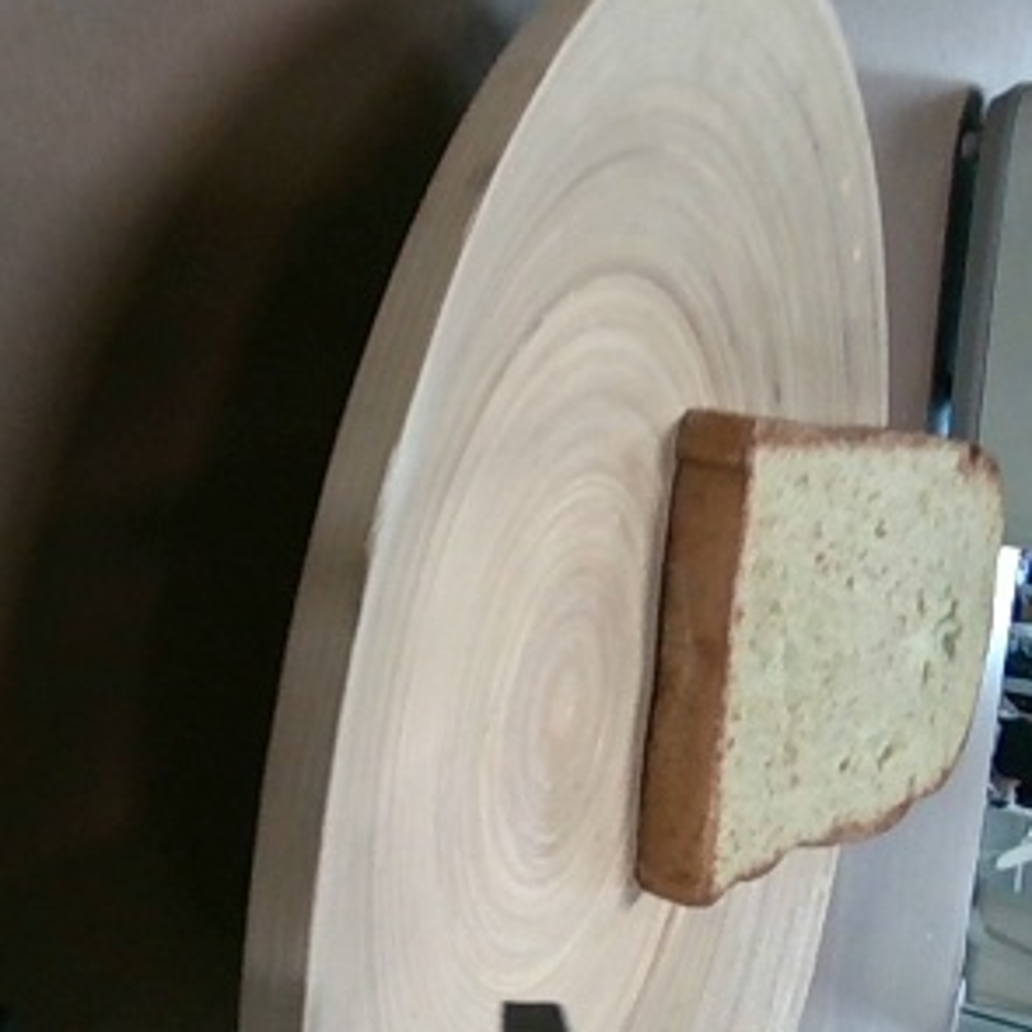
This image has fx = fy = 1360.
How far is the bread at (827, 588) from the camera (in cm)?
31.7
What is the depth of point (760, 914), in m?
0.354
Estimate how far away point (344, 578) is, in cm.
13.3
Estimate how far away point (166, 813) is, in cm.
18.8
